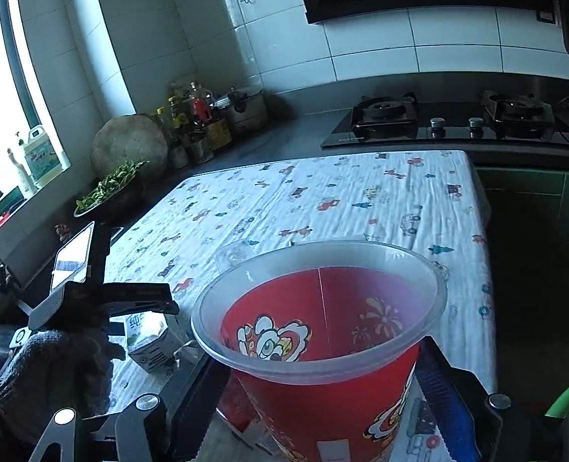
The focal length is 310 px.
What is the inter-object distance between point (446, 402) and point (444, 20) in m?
1.20

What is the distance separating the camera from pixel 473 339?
235mm

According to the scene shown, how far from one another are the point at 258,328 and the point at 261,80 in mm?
1321

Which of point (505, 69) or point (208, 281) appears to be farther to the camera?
point (505, 69)

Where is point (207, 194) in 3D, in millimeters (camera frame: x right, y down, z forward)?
(-190, -93, 749)

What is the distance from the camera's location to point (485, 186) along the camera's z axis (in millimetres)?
617

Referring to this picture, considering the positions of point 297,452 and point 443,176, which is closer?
point 297,452

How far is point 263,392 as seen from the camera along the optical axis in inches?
3.46

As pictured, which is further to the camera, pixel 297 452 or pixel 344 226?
pixel 344 226

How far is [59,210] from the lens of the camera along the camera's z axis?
1.00 m

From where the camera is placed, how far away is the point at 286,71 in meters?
1.18

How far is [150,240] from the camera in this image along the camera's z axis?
2.115 feet

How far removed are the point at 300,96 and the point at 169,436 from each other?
1303 mm

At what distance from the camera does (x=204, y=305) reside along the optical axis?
11.4 cm

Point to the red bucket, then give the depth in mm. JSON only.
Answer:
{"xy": [325, 371], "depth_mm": 73}

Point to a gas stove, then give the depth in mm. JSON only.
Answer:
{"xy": [452, 121], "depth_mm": 770}

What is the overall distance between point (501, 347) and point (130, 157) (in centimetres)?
152.4

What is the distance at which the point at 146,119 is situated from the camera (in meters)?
0.94

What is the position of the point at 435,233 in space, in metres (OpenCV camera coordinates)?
(0.198, 0.000, 0.376)
